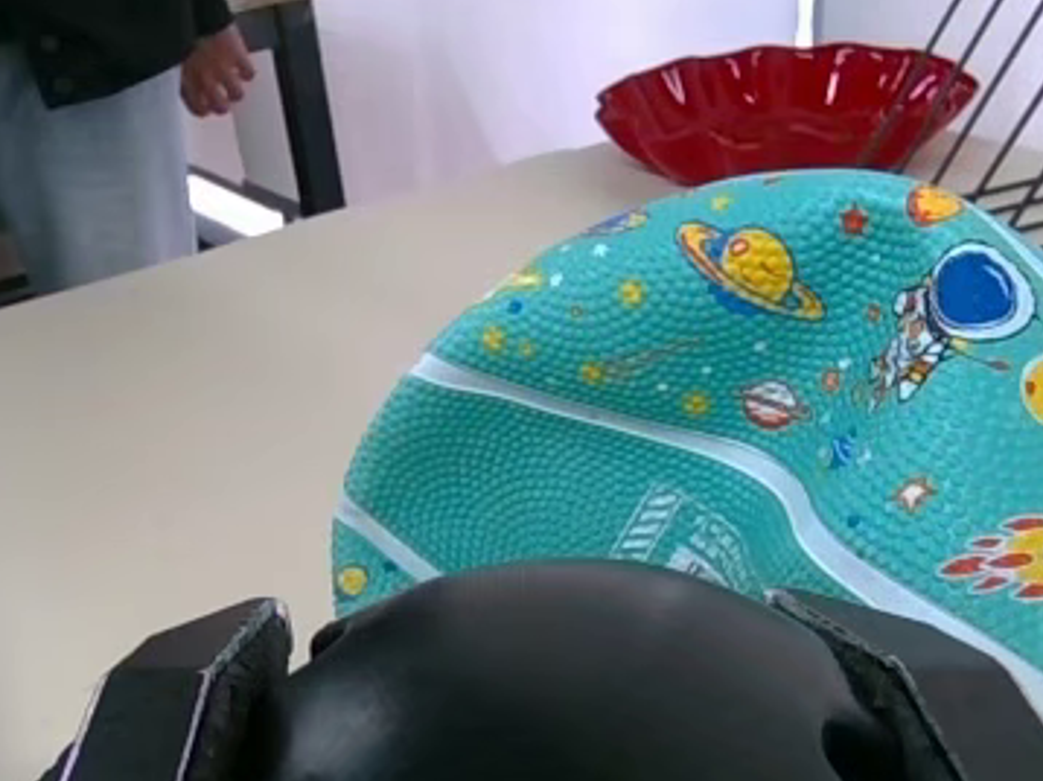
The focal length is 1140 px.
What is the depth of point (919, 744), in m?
0.07
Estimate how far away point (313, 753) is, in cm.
7.2
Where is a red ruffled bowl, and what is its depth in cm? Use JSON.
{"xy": [767, 106], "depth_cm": 81.1}
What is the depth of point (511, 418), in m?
0.22
